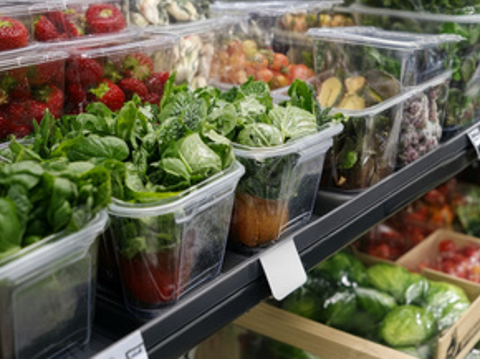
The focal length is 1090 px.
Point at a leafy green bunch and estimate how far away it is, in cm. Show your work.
Location: (139, 143)
Opposite edges: (10, 144), (229, 141)
Apparent size = √((229 − 10)² + (144 − 141)²) = 219 px
True size ≈ 18.2 cm
Depth = focal length × true size / apparent size = 1090 × 18.2 / 219 = 90.6 cm
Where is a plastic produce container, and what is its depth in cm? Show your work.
Location: (172, 242)
Opposite edges: (124, 303), (244, 167)
Apparent size = √((244 − 124)² + (303 − 167)²) = 181 px
True size ≈ 14.4 cm
Depth = focal length × true size / apparent size = 1090 × 14.4 / 181 = 86.7 cm
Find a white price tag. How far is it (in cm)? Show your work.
Location: (283, 268)
Opposite edges: (280, 242), (287, 295)
Apparent size = √((287 − 280)² + (295 − 242)²) = 53 px
True size ≈ 4.7 cm
Depth = focal length × true size / apparent size = 1090 × 4.7 / 53 = 96.7 cm
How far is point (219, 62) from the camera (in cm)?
125.3
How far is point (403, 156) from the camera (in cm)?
117.9
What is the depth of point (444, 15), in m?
1.314
